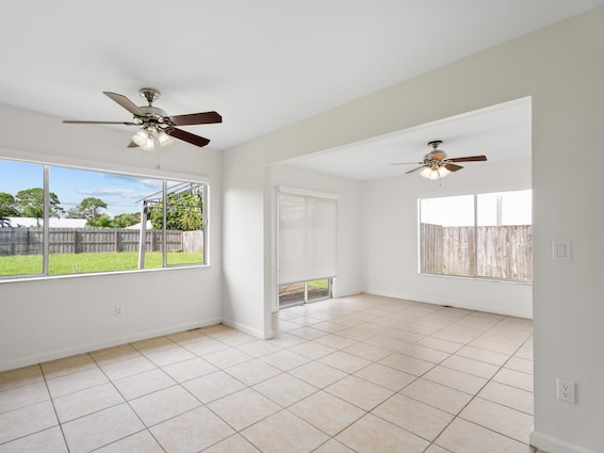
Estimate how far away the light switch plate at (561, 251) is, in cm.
190.9
